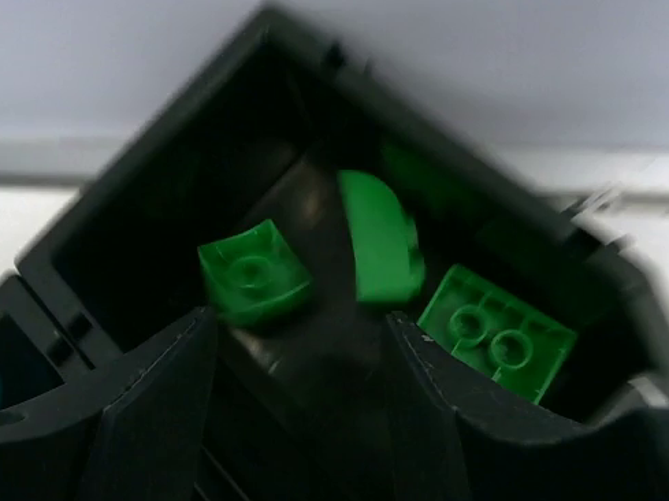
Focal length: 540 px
[request] Assess if point (546, 418) is at a larger distance from the camera than point (567, 279). Write 1 for yes and 0 for no.
[reply] 0
[request] Does the camera see point (162, 48) from a shorter distance than point (44, 320)? Write 1 for yes and 0 for no.
[reply] 0
[request] Need to know how much deeper point (372, 444) is than point (185, 416). No need to be exact. Say it as you would aloud.
[reply] eight centimetres
[request] I'd like the distance from the camera to point (349, 312). No need to be exact. Say it as you would aloud.
[reply] twenty-two centimetres
[request] Point (185, 416) to point (546, 418), how far? No need to be exact. Say it as you would aloud.
[reply] eight centimetres
[request] how far between point (349, 312) and point (162, 48)
No need to be exact. Say it as you would aloud.
[reply] twelve centimetres
